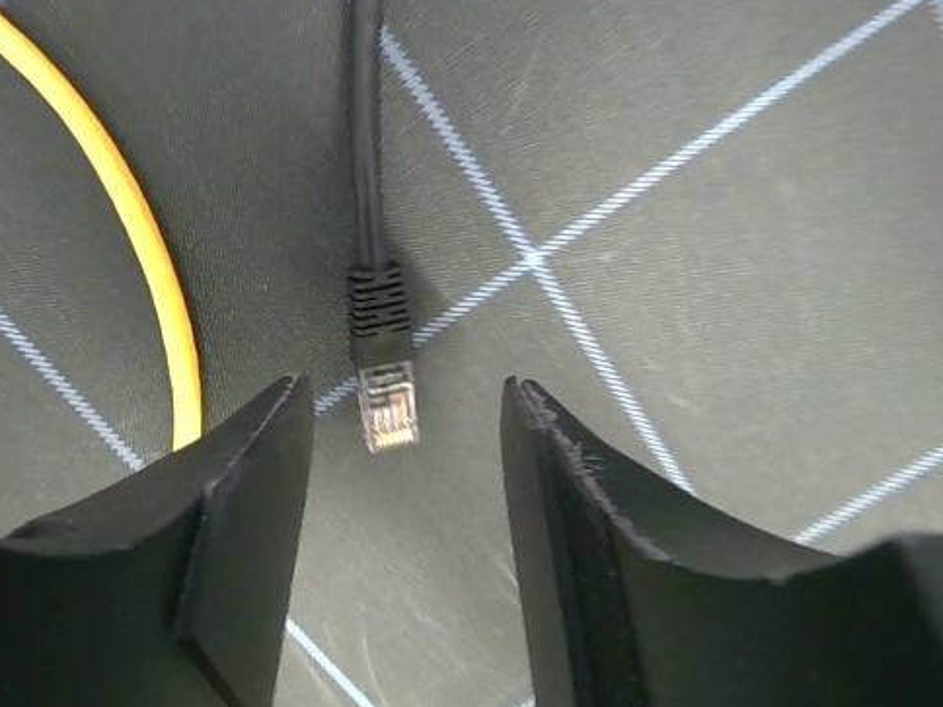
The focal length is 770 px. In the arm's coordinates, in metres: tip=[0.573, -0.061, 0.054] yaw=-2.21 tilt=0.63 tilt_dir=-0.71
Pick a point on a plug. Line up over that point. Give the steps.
Plug: pixel (386, 406)
Going straight down, the gripper lands at: (400, 364)
Gap right in the image ≈ -0.003 m
Gap up in the image ≈ -0.011 m
Image right, in the arm's axes = (cos(yaw), sin(yaw)) = (cos(-2.21), sin(-2.21)) = (-0.597, -0.803)
Image up, in the arm's axes = (-sin(yaw), cos(yaw)) = (0.803, -0.597)
Move = gap right × image right + gap up × image up = -0.003 × (-0.597, -0.803) + (-0.011) × (0.803, -0.597) = (-0.007, 0.009) m
New position = tip + move = (0.573, -0.061) + (-0.007, 0.009) = (0.566, -0.052) m
Length of the move = √((-0.007)² + 0.009²) = 0.011 m
Lined up to begin with (within 0.02 m)? 0.011 < 0.02, so yes
